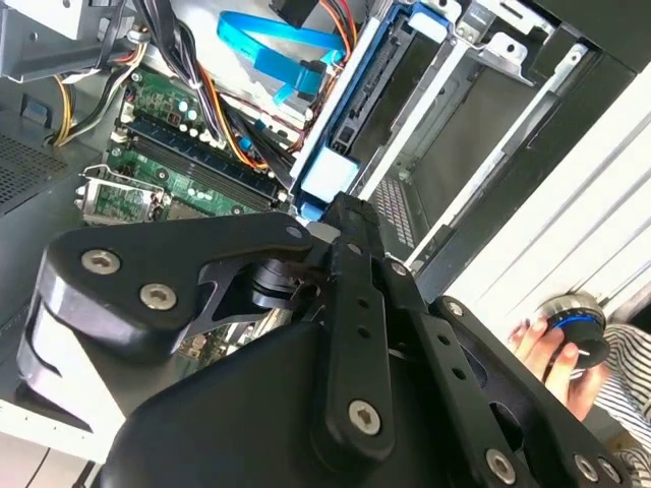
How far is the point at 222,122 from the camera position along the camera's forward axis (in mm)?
286

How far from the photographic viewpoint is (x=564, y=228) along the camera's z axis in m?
0.39

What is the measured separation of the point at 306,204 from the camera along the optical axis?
0.22m

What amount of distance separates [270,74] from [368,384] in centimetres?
12.1

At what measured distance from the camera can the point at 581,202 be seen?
37.5 centimetres

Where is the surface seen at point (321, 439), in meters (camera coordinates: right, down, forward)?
(0.000, 0.031, 0.063)

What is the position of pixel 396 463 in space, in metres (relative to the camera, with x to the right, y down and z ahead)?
(0.012, 0.038, 0.069)

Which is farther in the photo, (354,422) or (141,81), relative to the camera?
(141,81)

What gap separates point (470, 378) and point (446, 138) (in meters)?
0.27

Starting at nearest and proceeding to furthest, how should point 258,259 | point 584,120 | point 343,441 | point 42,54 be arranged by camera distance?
point 343,441 < point 258,259 < point 584,120 < point 42,54

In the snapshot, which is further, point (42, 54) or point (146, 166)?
point (146, 166)

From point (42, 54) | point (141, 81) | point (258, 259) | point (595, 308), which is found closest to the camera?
point (258, 259)

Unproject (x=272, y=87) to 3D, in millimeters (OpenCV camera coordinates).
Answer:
(-44, -128, 337)

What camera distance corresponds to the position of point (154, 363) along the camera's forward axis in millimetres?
72

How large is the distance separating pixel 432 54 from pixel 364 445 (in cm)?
17.3

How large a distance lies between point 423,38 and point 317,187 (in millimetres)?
86

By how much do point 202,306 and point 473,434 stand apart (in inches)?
2.55

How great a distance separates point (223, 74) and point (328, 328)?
0.31m

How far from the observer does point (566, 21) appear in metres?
0.15

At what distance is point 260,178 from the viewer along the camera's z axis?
13.83 inches

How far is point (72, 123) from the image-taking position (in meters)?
0.35

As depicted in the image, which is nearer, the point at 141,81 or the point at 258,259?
the point at 258,259

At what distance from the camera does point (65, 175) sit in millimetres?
325
